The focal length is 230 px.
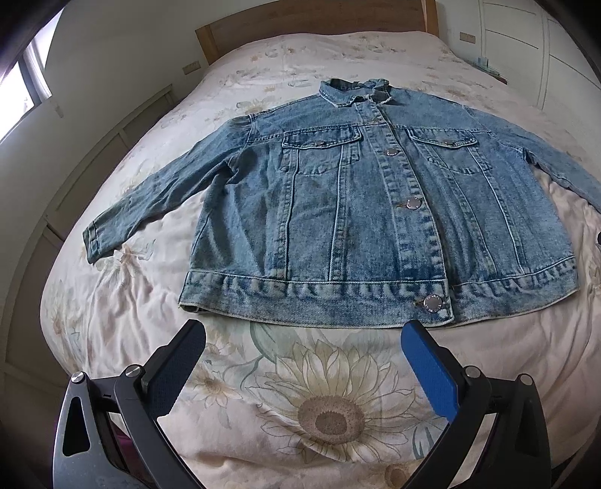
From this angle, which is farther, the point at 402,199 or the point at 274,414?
the point at 402,199

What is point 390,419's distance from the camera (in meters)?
0.126

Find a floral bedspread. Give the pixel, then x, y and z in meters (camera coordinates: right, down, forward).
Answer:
(338, 395), at (0.027, 0.104, 0.145)

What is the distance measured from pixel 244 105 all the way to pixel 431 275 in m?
0.634

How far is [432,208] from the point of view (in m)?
0.212

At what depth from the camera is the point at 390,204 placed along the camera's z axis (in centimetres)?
22.6

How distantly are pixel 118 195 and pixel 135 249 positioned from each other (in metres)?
0.255

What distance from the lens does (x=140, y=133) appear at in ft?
3.926

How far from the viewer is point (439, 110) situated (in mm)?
339

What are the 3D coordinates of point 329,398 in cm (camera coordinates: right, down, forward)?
(2.0, 10.6, 14.4)

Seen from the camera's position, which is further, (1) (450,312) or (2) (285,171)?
(2) (285,171)

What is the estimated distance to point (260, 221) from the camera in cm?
25.2

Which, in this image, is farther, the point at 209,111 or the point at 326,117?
the point at 209,111

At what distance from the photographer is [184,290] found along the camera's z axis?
203 mm

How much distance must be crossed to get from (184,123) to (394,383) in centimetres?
81.2

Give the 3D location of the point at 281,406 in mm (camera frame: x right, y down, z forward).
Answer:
(-16, 113, 144)

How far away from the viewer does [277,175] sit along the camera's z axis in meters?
0.294

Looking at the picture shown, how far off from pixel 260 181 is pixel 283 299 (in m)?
0.174
